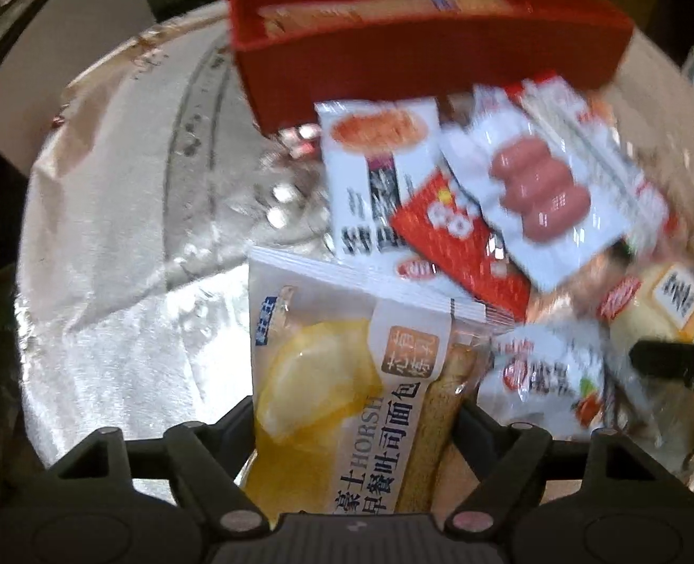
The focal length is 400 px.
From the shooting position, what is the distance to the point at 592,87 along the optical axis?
0.805 feet

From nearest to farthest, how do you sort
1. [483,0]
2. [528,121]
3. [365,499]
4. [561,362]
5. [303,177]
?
[365,499] → [561,362] → [528,121] → [303,177] → [483,0]

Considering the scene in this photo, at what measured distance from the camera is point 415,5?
303 millimetres

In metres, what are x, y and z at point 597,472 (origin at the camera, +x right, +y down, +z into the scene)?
(0.053, 0.039, 0.064)

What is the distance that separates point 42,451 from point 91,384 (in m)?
0.06

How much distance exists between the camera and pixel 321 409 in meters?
0.13

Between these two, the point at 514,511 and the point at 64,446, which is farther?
the point at 64,446

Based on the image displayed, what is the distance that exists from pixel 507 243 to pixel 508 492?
0.420ft

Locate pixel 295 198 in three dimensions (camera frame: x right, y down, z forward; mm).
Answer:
(-29, -47, 217)

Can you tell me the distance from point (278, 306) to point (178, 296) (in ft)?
0.31

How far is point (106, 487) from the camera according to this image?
0.192ft

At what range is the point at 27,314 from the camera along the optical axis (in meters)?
0.19

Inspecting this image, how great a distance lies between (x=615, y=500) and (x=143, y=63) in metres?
0.44

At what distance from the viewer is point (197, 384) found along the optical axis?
0.18 meters

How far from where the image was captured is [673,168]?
218mm

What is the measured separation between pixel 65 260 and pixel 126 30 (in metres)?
0.50

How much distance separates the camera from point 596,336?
16.8 centimetres

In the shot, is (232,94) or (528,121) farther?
(232,94)

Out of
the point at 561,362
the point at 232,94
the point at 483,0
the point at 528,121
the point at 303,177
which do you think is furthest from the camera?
the point at 483,0

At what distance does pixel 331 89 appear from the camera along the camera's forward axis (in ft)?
0.71

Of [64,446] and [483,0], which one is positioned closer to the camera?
[64,446]

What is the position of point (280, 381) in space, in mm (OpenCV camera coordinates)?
(-22, 33, 128)

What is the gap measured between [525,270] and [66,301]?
258 millimetres
